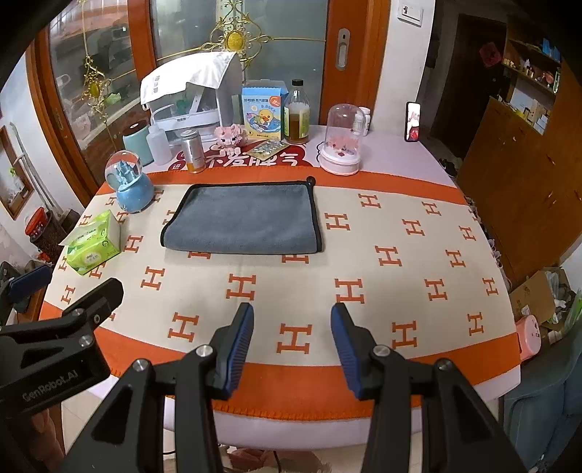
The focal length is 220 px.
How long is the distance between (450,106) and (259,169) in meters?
3.074

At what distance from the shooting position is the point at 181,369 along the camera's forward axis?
0.222 feet

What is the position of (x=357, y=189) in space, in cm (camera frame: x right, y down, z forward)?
(15.4, -14.2, 49.5)

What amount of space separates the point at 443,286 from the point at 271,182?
424 mm

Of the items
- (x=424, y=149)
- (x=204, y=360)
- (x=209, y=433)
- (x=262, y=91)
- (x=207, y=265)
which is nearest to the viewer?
(x=209, y=433)

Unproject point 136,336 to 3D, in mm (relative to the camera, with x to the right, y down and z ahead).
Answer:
(-257, 143, 284)

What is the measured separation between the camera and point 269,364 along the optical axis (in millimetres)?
280

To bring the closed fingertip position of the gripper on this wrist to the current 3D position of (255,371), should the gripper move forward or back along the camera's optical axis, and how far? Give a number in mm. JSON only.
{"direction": "forward", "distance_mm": 143}

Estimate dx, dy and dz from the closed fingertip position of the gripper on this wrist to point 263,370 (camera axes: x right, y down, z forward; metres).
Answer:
(-0.040, 0.130, 0.144)

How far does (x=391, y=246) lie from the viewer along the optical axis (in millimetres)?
402

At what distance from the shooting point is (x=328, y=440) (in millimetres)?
214

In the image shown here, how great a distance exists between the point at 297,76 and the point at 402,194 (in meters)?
0.606

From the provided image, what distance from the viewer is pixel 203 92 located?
0.488 metres

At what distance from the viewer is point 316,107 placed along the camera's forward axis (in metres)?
0.721

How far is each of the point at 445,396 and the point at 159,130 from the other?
741mm

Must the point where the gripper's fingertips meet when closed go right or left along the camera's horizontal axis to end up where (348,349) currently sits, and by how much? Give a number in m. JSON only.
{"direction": "right", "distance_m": 0.024}

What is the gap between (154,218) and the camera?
17.10 inches

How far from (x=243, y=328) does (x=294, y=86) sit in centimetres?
60.7

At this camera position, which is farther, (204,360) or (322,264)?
(322,264)

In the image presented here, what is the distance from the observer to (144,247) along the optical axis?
388mm

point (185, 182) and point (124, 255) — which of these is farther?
point (185, 182)

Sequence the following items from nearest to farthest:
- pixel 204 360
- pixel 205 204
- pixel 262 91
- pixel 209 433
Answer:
pixel 209 433 < pixel 204 360 < pixel 205 204 < pixel 262 91

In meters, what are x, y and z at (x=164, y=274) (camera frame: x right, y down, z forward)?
(-0.231, 0.044, 0.355)

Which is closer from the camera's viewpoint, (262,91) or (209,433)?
(209,433)

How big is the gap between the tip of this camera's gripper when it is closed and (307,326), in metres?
0.201

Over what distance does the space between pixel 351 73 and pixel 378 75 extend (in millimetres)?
95

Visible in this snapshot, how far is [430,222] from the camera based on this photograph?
1.453ft
